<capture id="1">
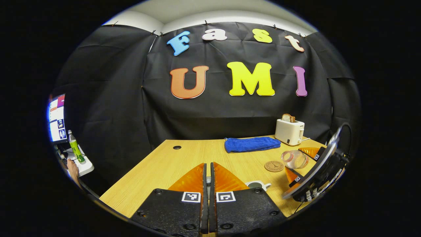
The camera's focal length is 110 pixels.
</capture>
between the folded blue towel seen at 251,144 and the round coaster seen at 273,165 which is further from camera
The folded blue towel.
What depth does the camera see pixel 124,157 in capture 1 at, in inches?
21.8 inches.
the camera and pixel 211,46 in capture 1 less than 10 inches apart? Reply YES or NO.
NO.
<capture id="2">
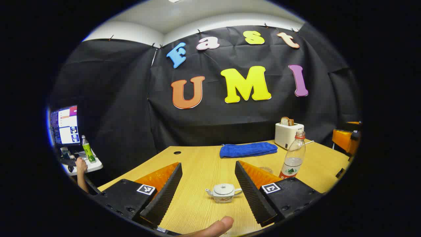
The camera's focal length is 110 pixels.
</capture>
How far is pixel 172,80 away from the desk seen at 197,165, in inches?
32.1 inches.
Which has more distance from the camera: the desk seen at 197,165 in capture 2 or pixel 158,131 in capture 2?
Pixel 158,131 in capture 2.
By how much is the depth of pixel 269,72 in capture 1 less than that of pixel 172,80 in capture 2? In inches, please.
9.3 inches.
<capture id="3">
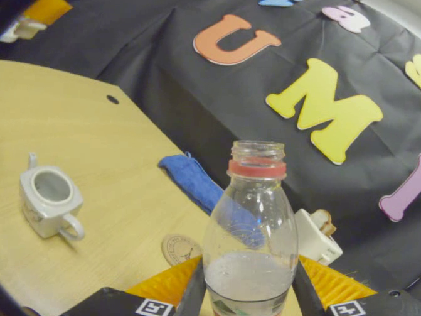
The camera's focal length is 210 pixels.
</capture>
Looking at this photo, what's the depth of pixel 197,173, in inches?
23.3 inches.
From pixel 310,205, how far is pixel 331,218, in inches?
4.2 inches.
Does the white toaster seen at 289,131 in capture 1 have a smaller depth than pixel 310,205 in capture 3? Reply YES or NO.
YES.
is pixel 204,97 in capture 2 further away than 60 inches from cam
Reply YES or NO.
NO.
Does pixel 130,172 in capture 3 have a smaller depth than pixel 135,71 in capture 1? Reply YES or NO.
YES.
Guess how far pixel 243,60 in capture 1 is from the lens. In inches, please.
25.6 inches.
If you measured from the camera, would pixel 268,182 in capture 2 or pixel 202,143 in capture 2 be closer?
Pixel 268,182 in capture 2.
